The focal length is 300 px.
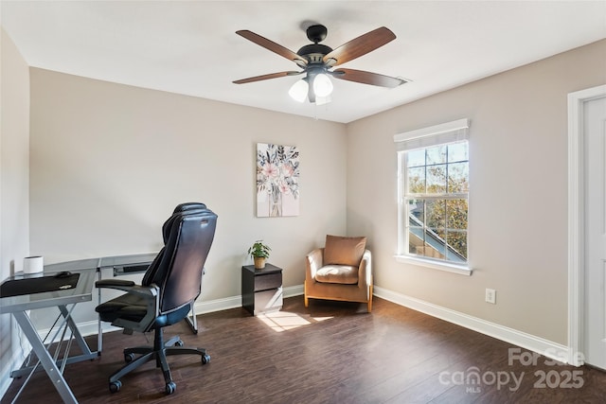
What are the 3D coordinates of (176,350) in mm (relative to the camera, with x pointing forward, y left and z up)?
(2348, 980, -1152)

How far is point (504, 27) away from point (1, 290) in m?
3.69

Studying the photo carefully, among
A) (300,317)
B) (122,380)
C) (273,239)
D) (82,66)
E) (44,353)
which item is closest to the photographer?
(44,353)

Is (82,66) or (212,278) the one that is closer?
(82,66)

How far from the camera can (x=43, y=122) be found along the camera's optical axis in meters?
2.72

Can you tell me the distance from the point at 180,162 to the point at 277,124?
136 cm

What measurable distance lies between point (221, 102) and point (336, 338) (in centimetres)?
289

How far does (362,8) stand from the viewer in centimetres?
187

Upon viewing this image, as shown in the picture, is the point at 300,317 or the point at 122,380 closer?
the point at 122,380

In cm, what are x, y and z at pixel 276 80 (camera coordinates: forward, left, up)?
(298, 27, 119)

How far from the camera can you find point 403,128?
148 inches

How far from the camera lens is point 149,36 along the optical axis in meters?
2.18

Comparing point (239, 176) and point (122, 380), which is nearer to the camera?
point (122, 380)

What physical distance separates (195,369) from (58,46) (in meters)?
2.70

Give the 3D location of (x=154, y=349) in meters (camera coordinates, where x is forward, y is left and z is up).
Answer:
(2.29, 1.12, -1.12)

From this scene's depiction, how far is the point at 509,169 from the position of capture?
9.07 feet

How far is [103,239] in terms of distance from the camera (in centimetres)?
297

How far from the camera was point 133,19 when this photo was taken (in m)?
1.98

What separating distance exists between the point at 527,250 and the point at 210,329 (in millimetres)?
3045

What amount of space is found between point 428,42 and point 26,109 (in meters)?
3.34

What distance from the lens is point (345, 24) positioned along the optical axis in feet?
6.64

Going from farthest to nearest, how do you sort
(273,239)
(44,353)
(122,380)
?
1. (273,239)
2. (122,380)
3. (44,353)

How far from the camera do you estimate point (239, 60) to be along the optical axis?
2533 millimetres
